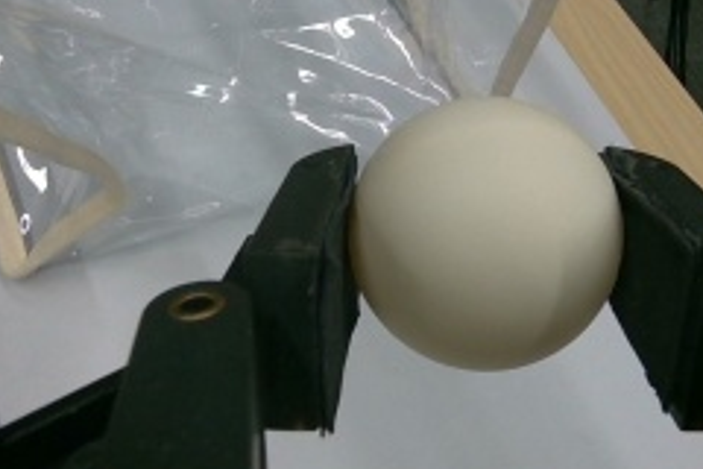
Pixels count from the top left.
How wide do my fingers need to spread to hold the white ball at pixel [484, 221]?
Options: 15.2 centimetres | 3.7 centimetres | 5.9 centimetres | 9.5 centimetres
3.7 centimetres

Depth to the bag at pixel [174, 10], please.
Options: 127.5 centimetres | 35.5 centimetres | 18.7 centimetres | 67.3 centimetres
35.5 centimetres

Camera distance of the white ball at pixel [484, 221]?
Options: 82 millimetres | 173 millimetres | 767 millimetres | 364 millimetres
82 millimetres

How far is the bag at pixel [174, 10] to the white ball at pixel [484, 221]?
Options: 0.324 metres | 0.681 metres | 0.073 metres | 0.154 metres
0.324 metres

